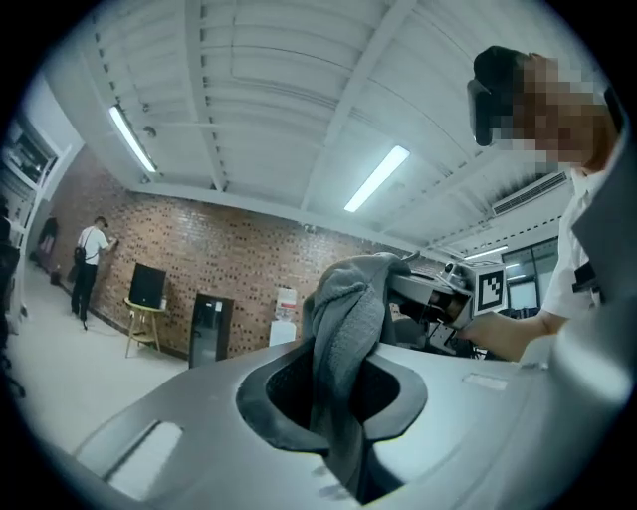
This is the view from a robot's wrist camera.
Prompt: What distance is the point at (206, 238) from the camera at? I need it in m. Format: JSON
Response: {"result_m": 1.95}

Prompt: How far is the point at (438, 140) from the point at (225, 332)? I need it in m. Format: JSON
Response: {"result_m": 3.39}

Prompt: whats closer to the camera the point at (336, 222) or the point at (264, 177)
Format: JSON
Response: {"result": "point at (264, 177)"}

Prompt: Can you tell how far the point at (295, 261) is from the camera? I need it in m. Format: JSON
Response: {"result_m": 2.33}

Prompt: Let me know the depth of the point at (225, 332). I need it in m. Format: JSON
Response: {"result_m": 1.61}

Prompt: What's the distance from my viewpoint to the point at (438, 140)? I need it in m. Format: JSON
Response: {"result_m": 1.15}

